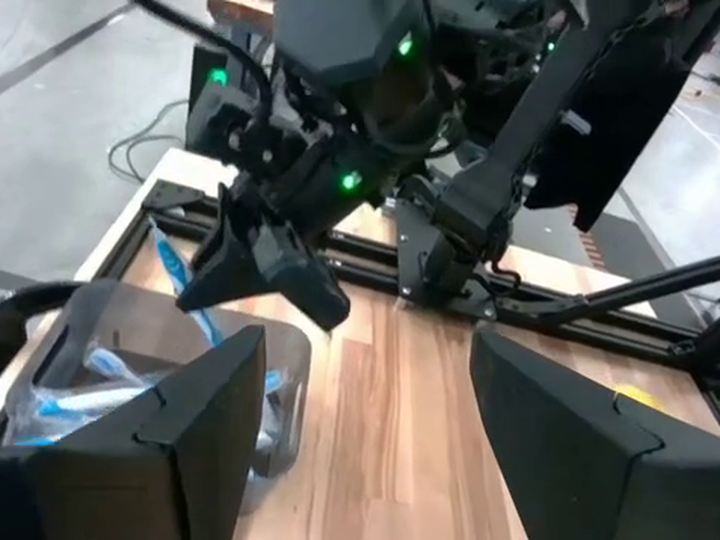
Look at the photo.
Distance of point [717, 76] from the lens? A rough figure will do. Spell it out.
Five hundred forty-six centimetres
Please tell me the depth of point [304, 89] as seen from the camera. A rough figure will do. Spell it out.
Twenty-four centimetres
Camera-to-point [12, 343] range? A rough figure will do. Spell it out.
Forty-one centimetres
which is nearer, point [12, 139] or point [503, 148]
Point [503, 148]
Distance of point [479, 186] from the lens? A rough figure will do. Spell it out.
Fifty-two centimetres
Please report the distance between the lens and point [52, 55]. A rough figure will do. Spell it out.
Two hundred sixty centimetres
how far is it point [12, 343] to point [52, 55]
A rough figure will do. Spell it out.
Two hundred ninety centimetres
